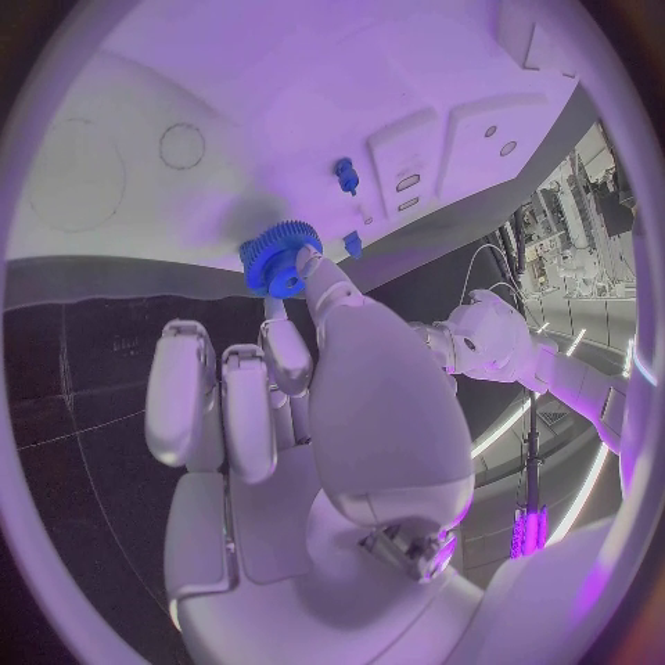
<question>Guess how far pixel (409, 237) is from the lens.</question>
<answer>Its depth is about 0.293 m.</answer>
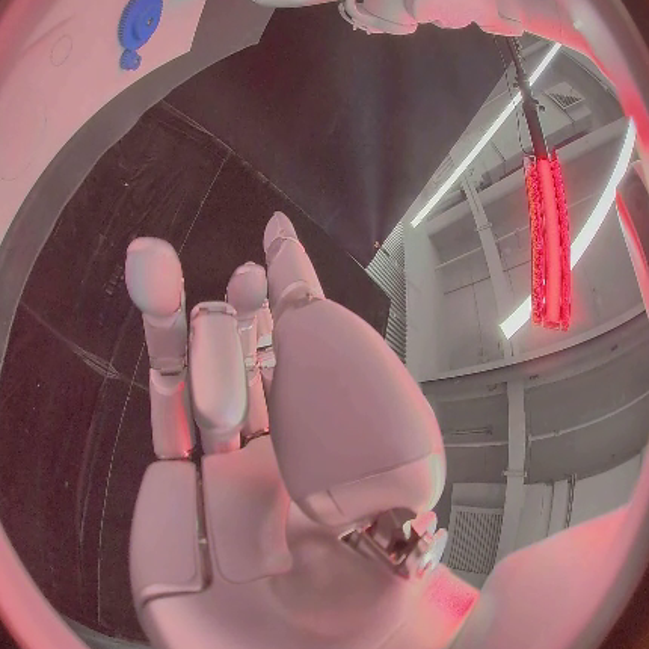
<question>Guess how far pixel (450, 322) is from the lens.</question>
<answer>Its depth is about 2.311 m.</answer>
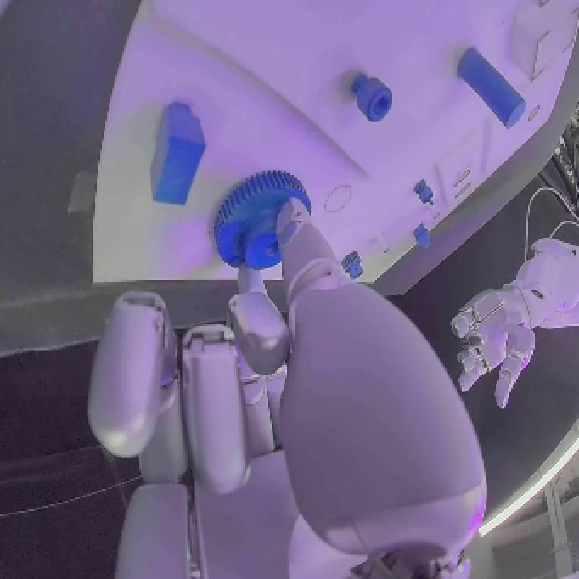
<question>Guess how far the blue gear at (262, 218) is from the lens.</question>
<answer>Its depth is about 0.118 m.</answer>
